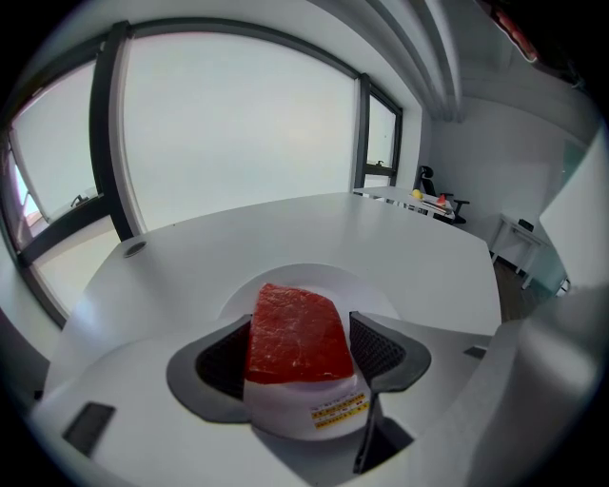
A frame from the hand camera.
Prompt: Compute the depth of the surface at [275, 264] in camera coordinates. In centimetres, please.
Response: Around 19.9 cm.

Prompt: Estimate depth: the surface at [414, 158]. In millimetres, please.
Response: Around 1347 mm.

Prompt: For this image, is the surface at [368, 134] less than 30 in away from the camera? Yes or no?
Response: No.

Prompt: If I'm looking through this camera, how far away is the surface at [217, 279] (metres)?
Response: Around 0.169 m.

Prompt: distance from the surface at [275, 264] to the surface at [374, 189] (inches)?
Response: Around 37.9 in.

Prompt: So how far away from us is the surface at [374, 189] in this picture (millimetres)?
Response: Around 896 mm.

